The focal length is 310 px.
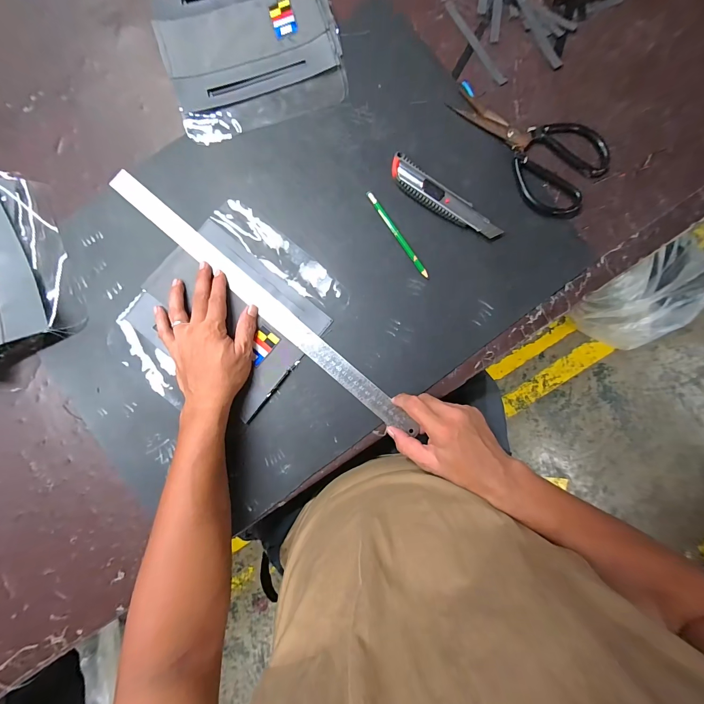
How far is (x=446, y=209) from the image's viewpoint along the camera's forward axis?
407mm

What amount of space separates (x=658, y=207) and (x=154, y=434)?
744mm

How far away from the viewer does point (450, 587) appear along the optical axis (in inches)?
10.06

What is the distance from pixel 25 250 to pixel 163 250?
17.8 cm

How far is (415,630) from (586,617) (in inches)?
4.61

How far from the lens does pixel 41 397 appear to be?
418 mm

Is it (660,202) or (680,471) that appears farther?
(680,471)

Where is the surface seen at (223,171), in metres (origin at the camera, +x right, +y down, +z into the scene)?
(-0.176, -0.247, 0.427)

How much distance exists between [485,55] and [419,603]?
66.0 cm

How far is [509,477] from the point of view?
1.101 ft

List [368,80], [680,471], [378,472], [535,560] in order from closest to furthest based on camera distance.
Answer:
[535,560]
[378,472]
[368,80]
[680,471]

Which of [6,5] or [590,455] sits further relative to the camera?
[590,455]

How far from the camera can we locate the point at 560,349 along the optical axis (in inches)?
46.36

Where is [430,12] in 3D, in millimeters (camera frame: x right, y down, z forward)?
(112, -482, 441)

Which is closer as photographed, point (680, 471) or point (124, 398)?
point (124, 398)

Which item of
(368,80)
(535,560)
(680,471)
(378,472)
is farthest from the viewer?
(680,471)

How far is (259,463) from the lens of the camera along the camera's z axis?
0.407 meters

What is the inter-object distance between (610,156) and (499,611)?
1.818 ft

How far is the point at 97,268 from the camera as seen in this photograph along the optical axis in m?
0.422

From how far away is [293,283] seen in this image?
0.419m

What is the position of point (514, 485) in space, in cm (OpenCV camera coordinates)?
(17.4, 14.3, 33.2)

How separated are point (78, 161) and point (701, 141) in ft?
2.851

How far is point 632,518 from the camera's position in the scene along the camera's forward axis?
1.182m
